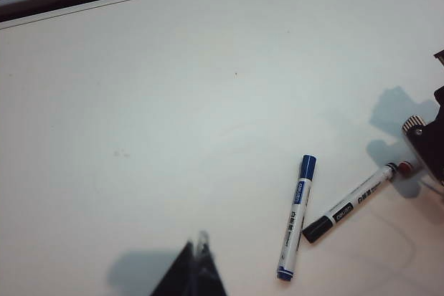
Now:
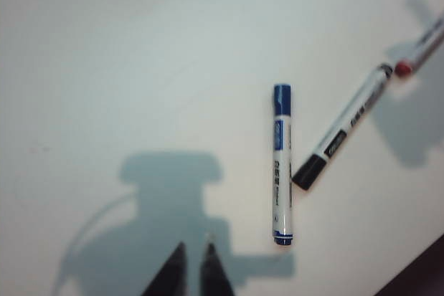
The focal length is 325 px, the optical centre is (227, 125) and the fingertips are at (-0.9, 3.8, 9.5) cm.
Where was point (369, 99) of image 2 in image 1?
[375, 185]
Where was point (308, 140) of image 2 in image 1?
[321, 204]
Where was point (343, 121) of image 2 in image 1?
[352, 197]
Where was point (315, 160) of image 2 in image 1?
[325, 220]
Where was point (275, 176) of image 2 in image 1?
[289, 223]
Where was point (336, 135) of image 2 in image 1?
[345, 206]
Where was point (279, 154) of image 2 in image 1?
[296, 207]
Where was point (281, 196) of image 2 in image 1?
[291, 240]
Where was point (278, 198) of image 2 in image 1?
[288, 240]
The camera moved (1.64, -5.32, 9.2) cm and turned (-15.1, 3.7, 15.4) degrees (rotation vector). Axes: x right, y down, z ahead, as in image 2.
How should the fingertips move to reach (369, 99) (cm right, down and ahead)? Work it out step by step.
In image 1: (375, 185)
Lens distortion: small
With the camera's turn undone = (375, 185) rotated by (15.1, -3.7, -15.4) degrees = (350, 62)
Disparity in y = 62 − 99 = -37 px
Pixels from centre = 62 − 125 = -63 px
Depth = (focal length × move down − pixels from centre × move ahead) ÷ disparity = (325 × (-5.32) − (-63) × 9.2) ÷ (-37) = (-1729 − (-579.6)) ÷ (-37) = -1149.4 ÷ (-37) = 31.1 cm
Right of the camera ≈ 13.4 cm
Down from the camera ≈ -2.5 cm
From the fingertips = (right, down, depth) − fingertips = (13.4, -2.5, 31.1) − (-0.9, 3.8, 9.5) = (14.3, -6.3, 21.6) cm
Would the fingertips close on that exact spot? no
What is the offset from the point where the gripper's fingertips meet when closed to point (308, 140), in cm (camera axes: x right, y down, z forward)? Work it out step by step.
In image 1: (321, 204)
Lens distortion: small
With the camera's turn undone = (321, 204) rotated by (15.1, -3.7, -15.4) degrees = (303, 93)
Disparity in y = 93 − 140 = -47 px
Pixels from centre = 93 − 125 = -32 px
Depth = (focal length × move down − pixels from centre × move ahead) ÷ disparity = (325 × (-5.32) − (-32) × 9.2) ÷ (-47) = (-1729 − (-294.4)) ÷ (-47) = -1434.6 ÷ (-47) = 30.5 cm
Right of the camera = (x − centre x) × depth ÷ focal length = (308 − 227) × 30.5 ÷ 325 = 7.6 cm
Down from the camera = (y − centre y) × depth ÷ focal length = (140 − 125) × 30.5 ÷ 325 = 1.4 cm
From the fingertips = (right, down, depth) − fingertips = (7.6, 1.4, 30.5) − (-0.9, 3.8, 9.5) = (8.5, -2.4, 21.0) cm
Would the fingertips close on that exact spot? no
